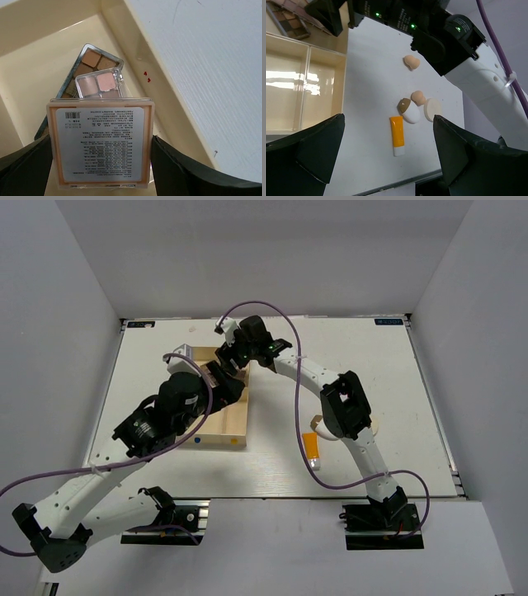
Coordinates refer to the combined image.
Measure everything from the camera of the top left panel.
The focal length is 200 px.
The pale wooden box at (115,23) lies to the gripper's right.
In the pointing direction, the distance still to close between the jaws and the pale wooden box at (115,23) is 15cm.
